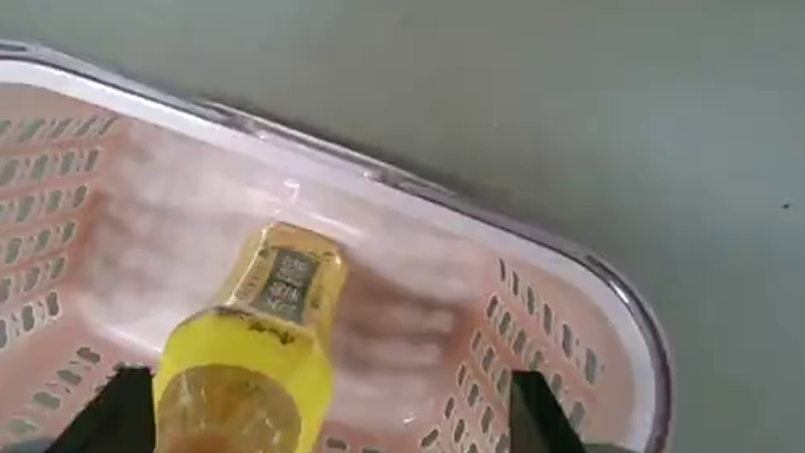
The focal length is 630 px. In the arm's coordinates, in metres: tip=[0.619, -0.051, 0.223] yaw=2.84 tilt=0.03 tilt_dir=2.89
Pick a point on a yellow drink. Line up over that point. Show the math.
Yellow drink: at (246, 387)
Spot straight below the gripper: (348, 216)
Gap right in the picture ~ -0.030 m
Gap up in the picture ~ -0.022 m
Picture right, in the arm's axes = (cos(yaw), sin(yaw)) = (cos(2.84), sin(2.84)) = (-0.955, 0.297)
Picture up, in the arm's axes = (-sin(yaw), cos(yaw)) = (-0.297, -0.955)
Move = gap right * picture right + gap up * picture up = -0.030 * (-0.955, 0.297) + (-0.022) * (-0.297, -0.955) = (0.035, 0.012) m
Goal = tip + move = (0.619, -0.051) + (0.035, 0.012) = (0.654, -0.039) m
Distance to move = sqrt(0.035**2 + 0.012**2) = 0.037 m
Lined up already (within 0.02 m)? 0.037 >= 0.02, so no
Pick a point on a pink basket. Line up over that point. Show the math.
Pink basket: at (584, 266)
Spot straight below the gripper: (348, 216)
Gap right in the picture ~ 0.082 m
Gap up in the picture ~ 0.014 m (as if seen from straight overhead; perspective puts the point's pixel below the landing spot)
Picture right, in the arm's axes = (cos(yaw), sin(yaw)) = (cos(2.84), sin(2.84)) = (-0.955, 0.297)
Picture up, in the arm's axes = (-sin(yaw), cos(yaw)) = (-0.297, -0.955)
Move = gap right * picture right + gap up * picture up = 0.082 * (-0.955, 0.297) + 0.014 * (-0.297, -0.955) = (-0.082, 0.011) m
Goal = tip + move = (0.619, -0.051) + (-0.082, 0.011) = (0.537, -0.040) m
Distance to move = sqrt((-0.082)**2 + 0.011**2) = 0.083 m
Lined up already (within 0.02 m)? 0.083 >= 0.02, so no
